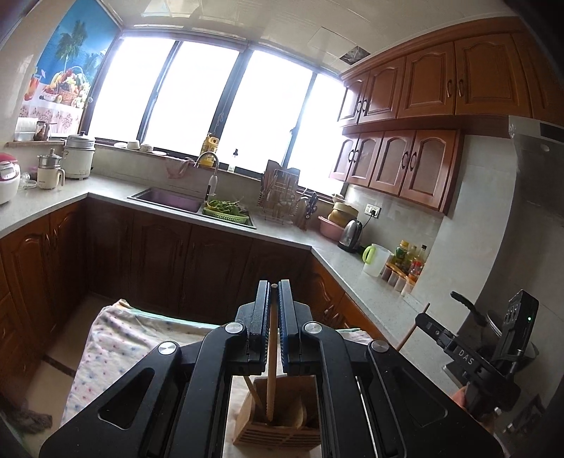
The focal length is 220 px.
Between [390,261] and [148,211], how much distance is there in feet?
4.615

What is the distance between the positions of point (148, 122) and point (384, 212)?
2.115 meters

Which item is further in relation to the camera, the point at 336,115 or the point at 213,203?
the point at 336,115

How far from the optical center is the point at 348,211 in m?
1.608

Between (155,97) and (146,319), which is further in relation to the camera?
(155,97)

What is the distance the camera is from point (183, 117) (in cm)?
158.9

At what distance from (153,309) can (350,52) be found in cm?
240.4

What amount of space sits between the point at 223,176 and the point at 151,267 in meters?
0.856

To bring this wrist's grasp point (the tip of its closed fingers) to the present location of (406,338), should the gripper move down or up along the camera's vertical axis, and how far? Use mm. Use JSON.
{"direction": "down", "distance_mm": 99}

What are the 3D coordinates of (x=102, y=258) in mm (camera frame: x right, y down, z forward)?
(-1070, 172, 1071)

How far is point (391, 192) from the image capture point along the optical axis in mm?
1097

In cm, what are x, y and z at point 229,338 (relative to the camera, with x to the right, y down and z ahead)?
(-1.5, 4.0, 7.3)

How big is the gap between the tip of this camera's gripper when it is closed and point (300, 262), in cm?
122.9

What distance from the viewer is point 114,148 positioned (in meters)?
1.357

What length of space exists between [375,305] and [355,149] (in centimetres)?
122.4

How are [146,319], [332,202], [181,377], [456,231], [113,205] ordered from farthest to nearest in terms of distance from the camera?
[332,202], [113,205], [456,231], [146,319], [181,377]

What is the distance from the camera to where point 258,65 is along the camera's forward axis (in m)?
1.558

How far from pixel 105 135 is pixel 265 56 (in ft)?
5.439

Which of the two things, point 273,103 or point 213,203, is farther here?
point 273,103

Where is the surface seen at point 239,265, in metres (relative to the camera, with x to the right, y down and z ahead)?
(-0.191, 0.201, 1.277)

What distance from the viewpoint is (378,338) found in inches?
25.22

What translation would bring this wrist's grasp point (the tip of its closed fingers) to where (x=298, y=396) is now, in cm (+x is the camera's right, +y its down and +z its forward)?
(4.0, 20.9, 12.0)

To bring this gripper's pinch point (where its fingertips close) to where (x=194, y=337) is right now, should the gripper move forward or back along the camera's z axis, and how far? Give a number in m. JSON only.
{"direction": "forward", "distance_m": 0.317}

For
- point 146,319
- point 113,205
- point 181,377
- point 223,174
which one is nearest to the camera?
point 181,377

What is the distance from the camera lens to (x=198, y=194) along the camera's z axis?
1591mm

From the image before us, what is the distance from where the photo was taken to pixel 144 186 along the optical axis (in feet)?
4.679

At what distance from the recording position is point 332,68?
5.168 ft
